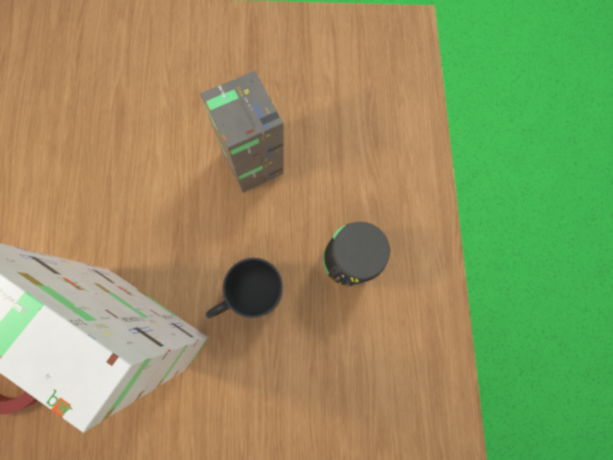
I need to know: is the box at pixel (246, 129) nearer the camera than the mug at pixel (250, 289) is?
Answer:
yes
I need to know: is the surface at (362, 458) nearer the camera than the surface at (532, 393) is?
Answer:
yes
I need to know: is the surface at (195, 128) nearer the camera than the jar at pixel (356, 254) is?
Answer:
no
